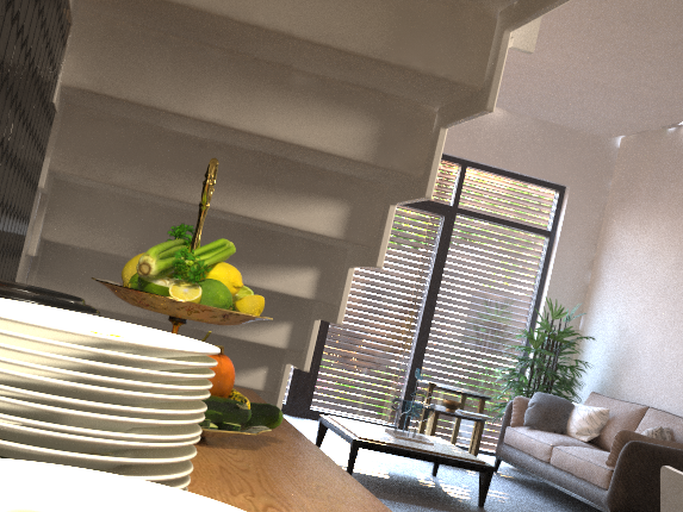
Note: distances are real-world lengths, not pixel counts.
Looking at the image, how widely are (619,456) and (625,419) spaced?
54.3 inches

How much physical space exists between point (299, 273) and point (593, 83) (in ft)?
20.8

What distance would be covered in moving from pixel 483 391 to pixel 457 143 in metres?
2.58

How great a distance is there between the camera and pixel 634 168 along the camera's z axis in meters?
10.7

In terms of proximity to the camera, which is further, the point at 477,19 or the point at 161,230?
the point at 161,230

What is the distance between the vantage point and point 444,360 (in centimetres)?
1087

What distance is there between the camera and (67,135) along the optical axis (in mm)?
2610

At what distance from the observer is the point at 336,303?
3061 millimetres

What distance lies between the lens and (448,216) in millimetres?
10796

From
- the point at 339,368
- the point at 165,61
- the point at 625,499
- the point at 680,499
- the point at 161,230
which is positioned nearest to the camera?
the point at 165,61

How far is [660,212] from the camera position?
996 cm

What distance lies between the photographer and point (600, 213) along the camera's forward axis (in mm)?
11072

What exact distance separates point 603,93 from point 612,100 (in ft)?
0.69

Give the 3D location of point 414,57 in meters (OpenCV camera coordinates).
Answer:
(0.15, -0.41, 2.20)

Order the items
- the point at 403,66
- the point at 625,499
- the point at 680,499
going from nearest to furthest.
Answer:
the point at 403,66
the point at 680,499
the point at 625,499

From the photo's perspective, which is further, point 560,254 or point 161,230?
point 560,254

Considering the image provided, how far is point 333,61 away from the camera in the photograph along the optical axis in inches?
89.7

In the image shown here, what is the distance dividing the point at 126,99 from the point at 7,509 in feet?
6.30

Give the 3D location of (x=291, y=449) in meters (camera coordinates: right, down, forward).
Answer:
(-0.08, 0.31, 1.68)

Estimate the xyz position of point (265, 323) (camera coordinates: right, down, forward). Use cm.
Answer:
(-24, 21, 331)

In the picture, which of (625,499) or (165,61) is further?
(625,499)

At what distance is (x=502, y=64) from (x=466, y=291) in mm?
8821

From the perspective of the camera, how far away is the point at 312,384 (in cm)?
1048
